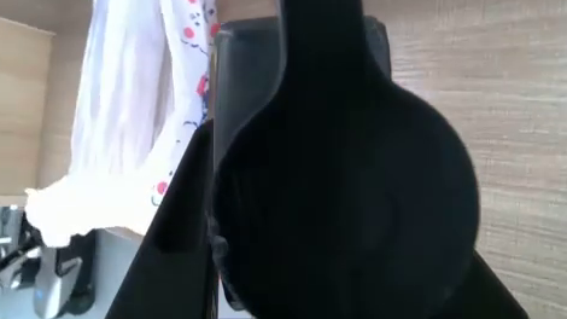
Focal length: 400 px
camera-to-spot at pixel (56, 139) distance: 71.0 centimetres
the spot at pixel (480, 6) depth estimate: 32.3 centimetres
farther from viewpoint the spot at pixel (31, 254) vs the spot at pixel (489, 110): the spot at pixel (31, 254)
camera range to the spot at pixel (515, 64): 30.5 centimetres
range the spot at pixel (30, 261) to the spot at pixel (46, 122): 147.2 centimetres
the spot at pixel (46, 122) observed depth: 73.9 centimetres
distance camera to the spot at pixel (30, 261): 184.7 centimetres
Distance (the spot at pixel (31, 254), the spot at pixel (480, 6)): 212.2 centimetres
